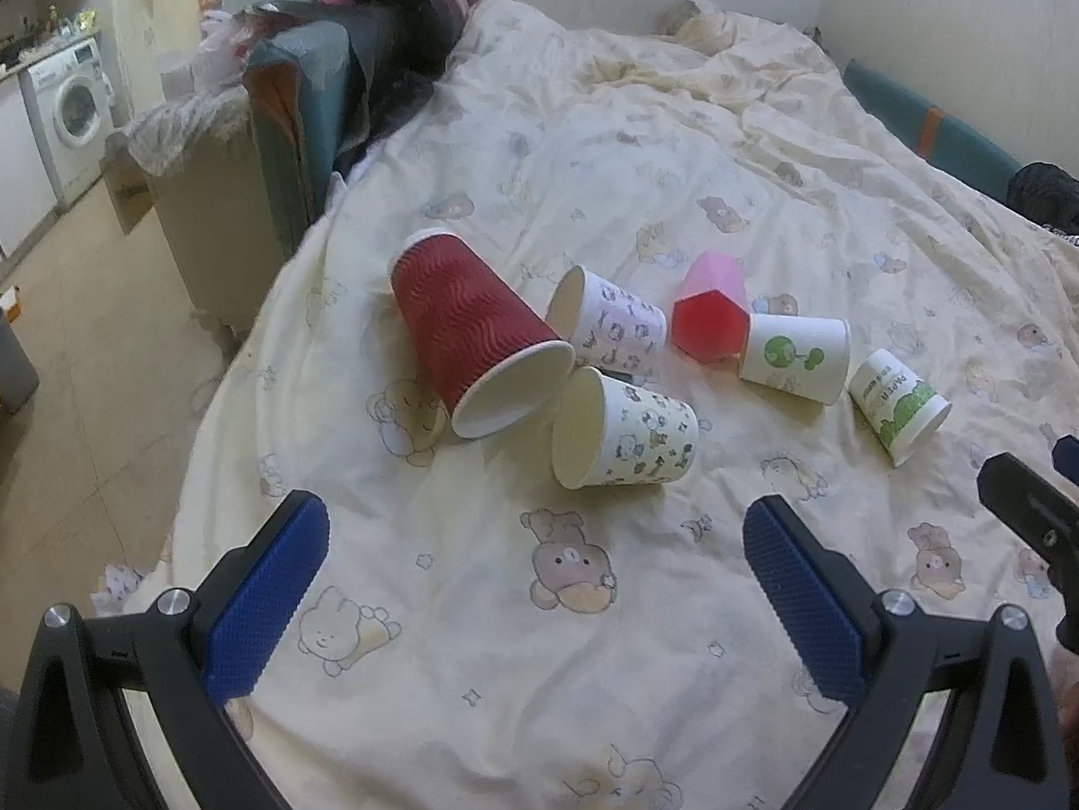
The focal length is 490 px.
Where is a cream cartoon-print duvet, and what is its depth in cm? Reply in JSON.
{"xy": [432, 699], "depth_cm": 18.7}
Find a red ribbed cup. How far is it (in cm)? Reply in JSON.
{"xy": [493, 361], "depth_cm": 26.3}
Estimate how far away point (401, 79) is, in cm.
87.3
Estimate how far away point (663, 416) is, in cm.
27.2
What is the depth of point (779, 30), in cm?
107.6
